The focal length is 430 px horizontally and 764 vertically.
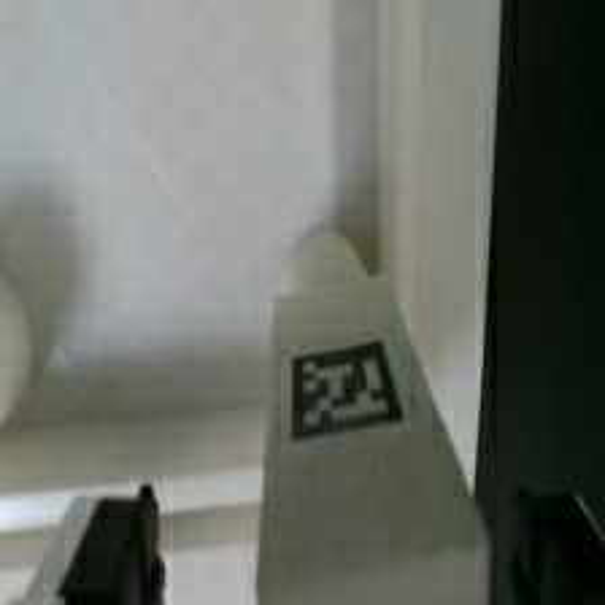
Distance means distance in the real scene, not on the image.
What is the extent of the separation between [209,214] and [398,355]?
7.5 centimetres

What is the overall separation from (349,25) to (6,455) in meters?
0.136

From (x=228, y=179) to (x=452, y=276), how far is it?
0.072m

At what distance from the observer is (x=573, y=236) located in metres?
0.157

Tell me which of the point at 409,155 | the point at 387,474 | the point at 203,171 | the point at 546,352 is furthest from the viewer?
the point at 546,352

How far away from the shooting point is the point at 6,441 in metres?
0.143

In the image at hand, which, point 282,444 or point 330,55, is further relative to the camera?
point 330,55

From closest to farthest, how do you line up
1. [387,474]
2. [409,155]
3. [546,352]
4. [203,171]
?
[387,474] < [409,155] < [203,171] < [546,352]

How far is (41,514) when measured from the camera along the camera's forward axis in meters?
0.129

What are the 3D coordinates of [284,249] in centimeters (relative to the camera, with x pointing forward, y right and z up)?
(14.5, -0.7, 0.9)

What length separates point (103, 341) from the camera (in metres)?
0.145

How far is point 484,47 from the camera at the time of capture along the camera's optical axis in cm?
11.5

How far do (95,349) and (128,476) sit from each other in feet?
0.096

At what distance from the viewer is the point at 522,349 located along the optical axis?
162mm

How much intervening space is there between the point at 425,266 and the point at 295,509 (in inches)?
2.76

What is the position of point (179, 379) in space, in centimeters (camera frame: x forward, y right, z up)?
(14.9, -4.4, -1.6)

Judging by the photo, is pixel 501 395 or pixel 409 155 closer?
pixel 409 155

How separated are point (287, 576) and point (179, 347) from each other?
0.315ft

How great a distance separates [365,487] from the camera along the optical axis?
2.72 inches

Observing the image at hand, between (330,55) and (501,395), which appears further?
(501,395)

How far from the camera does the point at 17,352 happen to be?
0.134 metres

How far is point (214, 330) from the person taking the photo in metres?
0.148

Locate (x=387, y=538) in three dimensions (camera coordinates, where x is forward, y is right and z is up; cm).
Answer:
(6.2, 1.2, -2.0)
